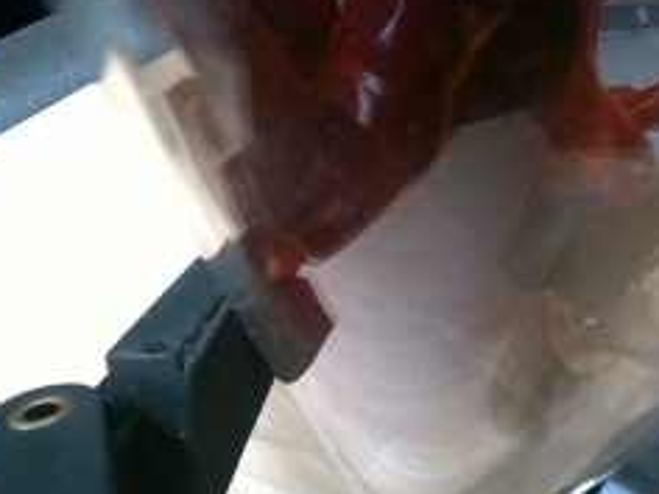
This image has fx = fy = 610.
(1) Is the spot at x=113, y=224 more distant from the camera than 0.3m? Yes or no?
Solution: yes
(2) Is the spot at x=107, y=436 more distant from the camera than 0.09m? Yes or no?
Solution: no
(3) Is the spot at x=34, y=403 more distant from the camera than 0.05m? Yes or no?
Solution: yes
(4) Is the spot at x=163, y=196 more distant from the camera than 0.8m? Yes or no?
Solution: no
